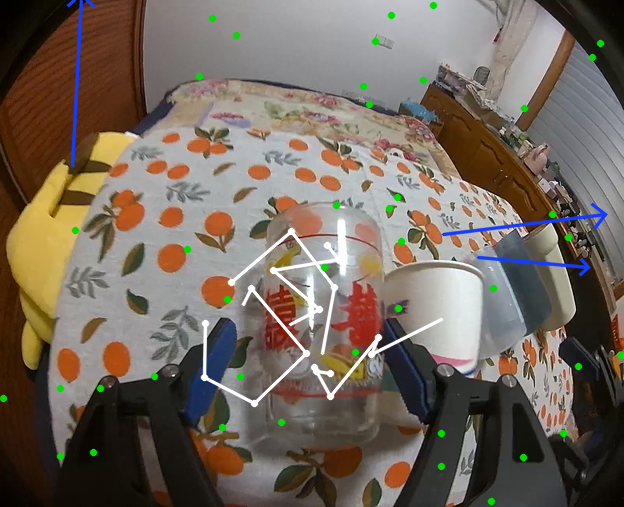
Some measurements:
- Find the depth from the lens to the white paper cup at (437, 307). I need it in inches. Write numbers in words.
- Four inches
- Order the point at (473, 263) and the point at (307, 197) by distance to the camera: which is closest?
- The point at (473, 263)
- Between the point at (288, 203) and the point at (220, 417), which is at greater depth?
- The point at (288, 203)
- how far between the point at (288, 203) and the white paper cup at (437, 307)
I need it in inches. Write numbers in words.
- Five inches
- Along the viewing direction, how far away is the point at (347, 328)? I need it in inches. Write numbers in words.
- Three inches
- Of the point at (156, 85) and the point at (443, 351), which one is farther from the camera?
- The point at (156, 85)
